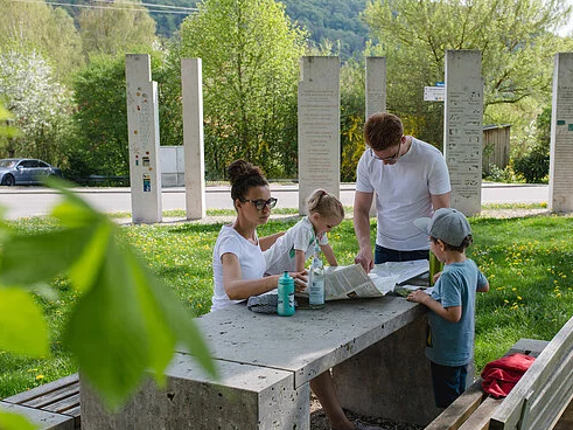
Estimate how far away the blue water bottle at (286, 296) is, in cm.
378.5
